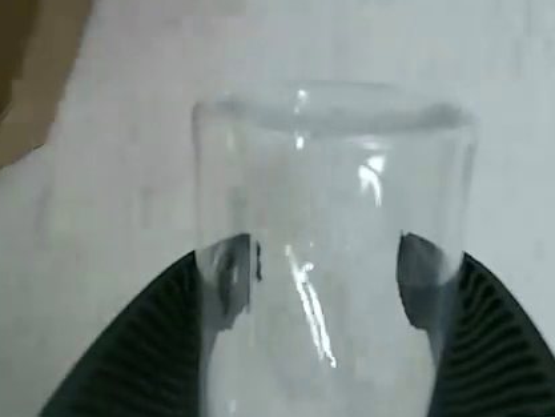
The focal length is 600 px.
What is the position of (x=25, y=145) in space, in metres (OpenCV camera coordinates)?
(-0.092, -0.023, 0.229)

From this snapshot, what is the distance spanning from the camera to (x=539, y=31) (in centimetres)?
21.7

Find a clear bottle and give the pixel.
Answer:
[333,167]

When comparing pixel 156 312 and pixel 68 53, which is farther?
pixel 68 53

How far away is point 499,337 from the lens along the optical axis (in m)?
0.08

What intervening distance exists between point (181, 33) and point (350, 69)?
6.6cm

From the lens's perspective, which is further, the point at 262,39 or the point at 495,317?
the point at 262,39

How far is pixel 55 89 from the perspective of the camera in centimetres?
23.1

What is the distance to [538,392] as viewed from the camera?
0.231 feet

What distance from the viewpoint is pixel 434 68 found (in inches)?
8.85

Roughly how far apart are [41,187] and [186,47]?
8.4cm

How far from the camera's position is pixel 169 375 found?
7.9 cm

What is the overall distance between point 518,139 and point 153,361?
0.630 ft

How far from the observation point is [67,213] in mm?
257

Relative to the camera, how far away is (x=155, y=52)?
0.765ft

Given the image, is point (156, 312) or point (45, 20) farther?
point (45, 20)

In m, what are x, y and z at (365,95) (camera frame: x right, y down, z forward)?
(0.031, -0.039, 0.207)

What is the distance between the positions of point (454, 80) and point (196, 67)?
99 millimetres
